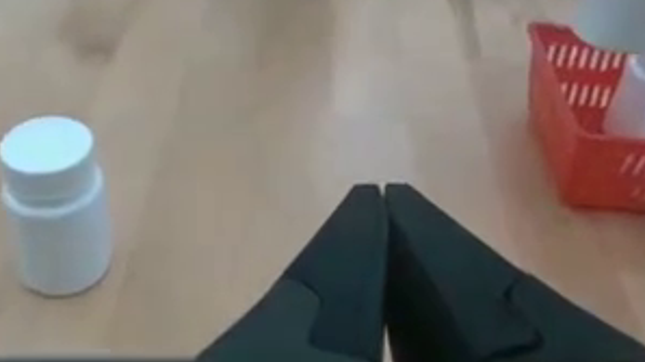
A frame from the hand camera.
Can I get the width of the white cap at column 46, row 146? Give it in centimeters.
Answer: approx. 3.4 centimeters
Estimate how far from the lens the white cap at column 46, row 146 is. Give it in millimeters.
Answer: approx. 280 millimeters
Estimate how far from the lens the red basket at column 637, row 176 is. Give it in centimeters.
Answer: approx. 36.2 centimeters
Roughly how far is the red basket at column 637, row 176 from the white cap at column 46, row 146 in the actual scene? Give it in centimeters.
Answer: approx. 28.5 centimeters
